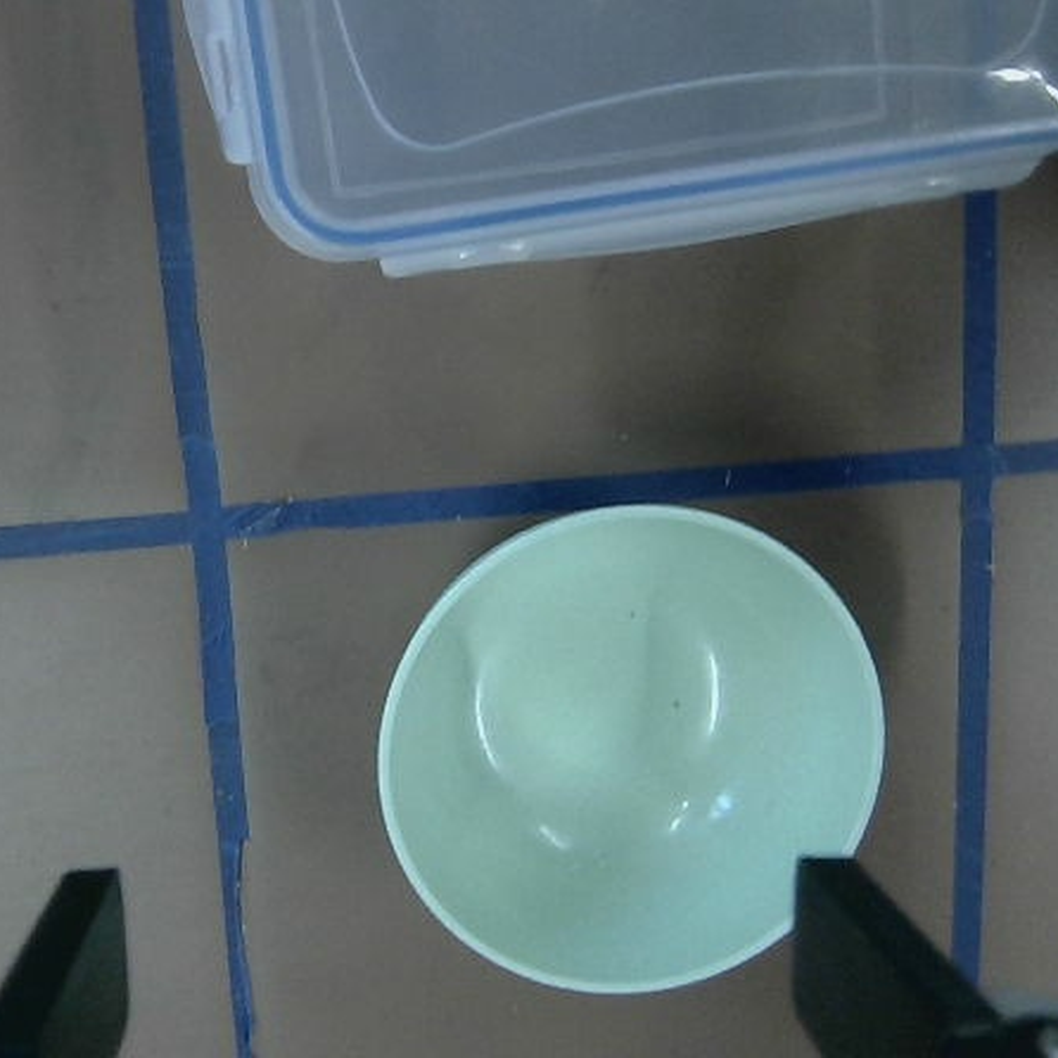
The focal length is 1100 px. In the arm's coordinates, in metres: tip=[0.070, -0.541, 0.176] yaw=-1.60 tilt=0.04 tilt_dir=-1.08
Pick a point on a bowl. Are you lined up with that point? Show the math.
Bowl: at (632, 724)
Spot straight below the gripper: (398, 660)
Gap right in the picture ≈ 0.075 m
Gap up in the picture ≈ -0.035 m
Picture right, in the arm's axes = (cos(yaw), sin(yaw)) = (cos(-1.60), sin(-1.60)) = (-0.029, -1.000)
Picture up, in the arm's axes = (-sin(yaw), cos(yaw)) = (1.000, -0.029)
Move = gap right · picture right + gap up · picture up = 0.075 · (-0.029, -1.000) + (-0.035) · (1.000, -0.029) = (-0.037, -0.074) m
Target = tip + move = (0.070, -0.541) + (-0.037, -0.074) = (0.033, -0.615) m
Length of the move = √((-0.037)² + (-0.074)²) = 0.083 m
Lined up (within 0.02 m)? 0.083 ≥ 0.02, so no
